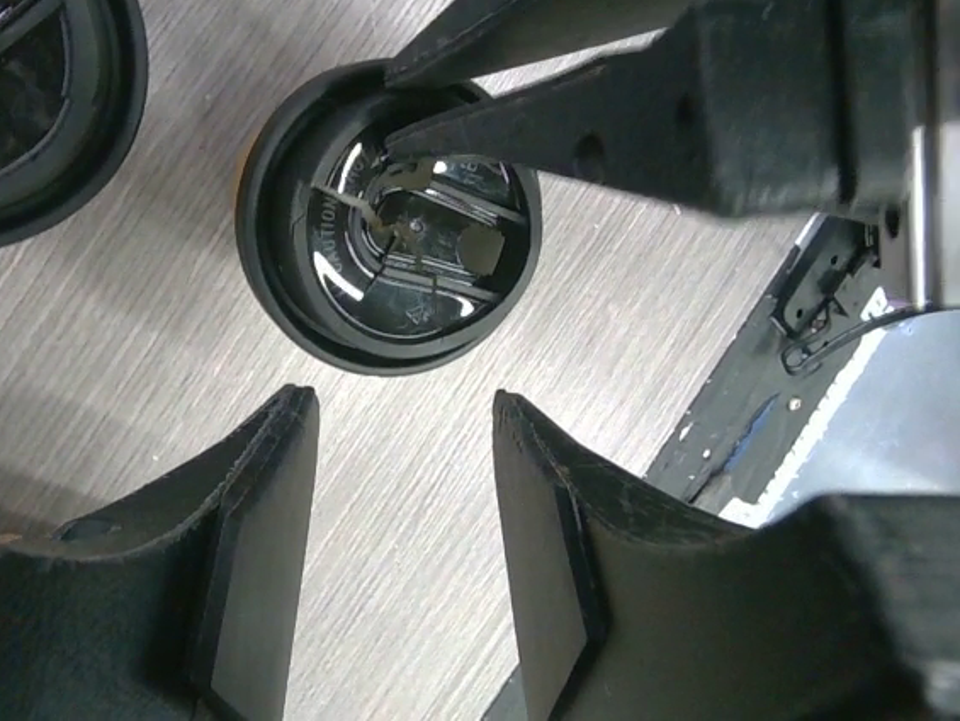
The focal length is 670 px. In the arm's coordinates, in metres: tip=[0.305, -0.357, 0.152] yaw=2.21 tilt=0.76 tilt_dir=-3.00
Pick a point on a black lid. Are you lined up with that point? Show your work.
Black lid: pixel (11, 58)
Going straight down, the gripper lands at: (342, 352)
Error right in the image ≈ -0.072 m
Error up in the image ≈ 0.071 m
Image right, in the arm's axes = (cos(yaw), sin(yaw)) = (cos(2.21), sin(2.21)) = (-0.597, 0.803)
Image up, in the arm's axes = (-sin(yaw), cos(yaw)) = (-0.803, -0.597)
Move = error right × image right + error up × image up = -0.072 × (-0.597, 0.803) + 0.071 × (-0.803, -0.597) = (-0.014, -0.100) m
Target = tip + move = (0.305, -0.357) + (-0.014, -0.100) = (0.291, -0.457) m
Length of the move = √((-0.014)² + (-0.100)²) = 0.101 m
Lined up (within 0.02 m)? 0.101 ≥ 0.02, so no
